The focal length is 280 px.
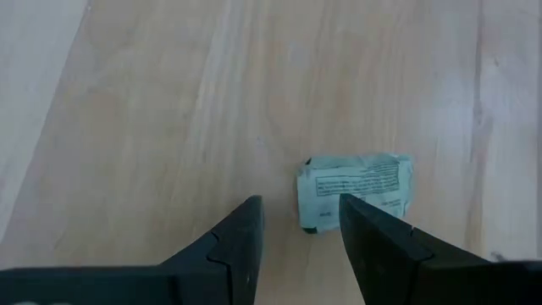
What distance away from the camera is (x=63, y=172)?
0.091 meters

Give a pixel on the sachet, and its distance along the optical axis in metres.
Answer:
[356, 190], 0.112 metres

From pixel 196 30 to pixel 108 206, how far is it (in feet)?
0.242

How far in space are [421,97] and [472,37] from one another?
0.052 m

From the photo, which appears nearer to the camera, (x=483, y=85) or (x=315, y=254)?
(x=315, y=254)

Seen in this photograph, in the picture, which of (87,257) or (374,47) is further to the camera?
(374,47)

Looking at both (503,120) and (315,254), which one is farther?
(503,120)

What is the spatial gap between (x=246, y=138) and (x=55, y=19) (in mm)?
79

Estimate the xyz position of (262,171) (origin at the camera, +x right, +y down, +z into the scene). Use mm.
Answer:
(-4, 6, 108)

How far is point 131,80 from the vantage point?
0.329 feet

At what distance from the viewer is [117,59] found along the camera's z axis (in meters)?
0.100

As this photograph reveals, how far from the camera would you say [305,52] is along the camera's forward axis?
0.120m

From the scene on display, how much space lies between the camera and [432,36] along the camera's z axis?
14.0 centimetres

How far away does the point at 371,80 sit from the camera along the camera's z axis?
0.127 metres

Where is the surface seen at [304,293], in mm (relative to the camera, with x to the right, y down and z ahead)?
(12, 54, 106)

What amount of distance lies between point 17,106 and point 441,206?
0.173m

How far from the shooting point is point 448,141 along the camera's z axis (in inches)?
5.28

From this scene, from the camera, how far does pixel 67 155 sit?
9.2 cm
